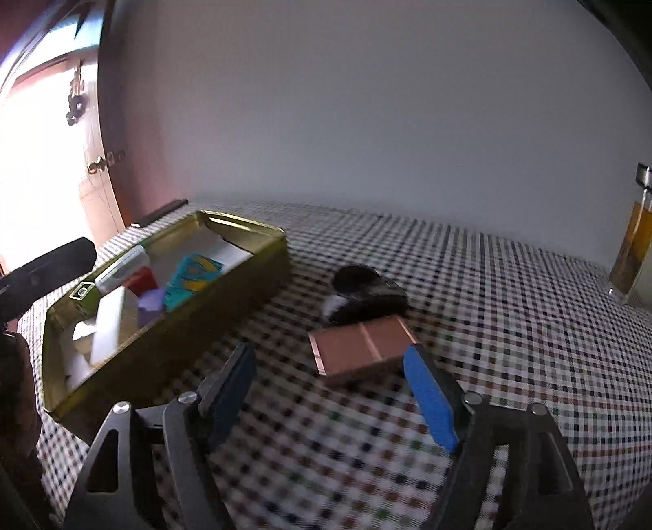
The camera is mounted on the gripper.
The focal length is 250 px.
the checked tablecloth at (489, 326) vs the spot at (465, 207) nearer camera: checked tablecloth at (489, 326)
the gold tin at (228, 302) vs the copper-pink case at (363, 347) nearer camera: copper-pink case
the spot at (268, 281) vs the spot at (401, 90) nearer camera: spot at (268, 281)
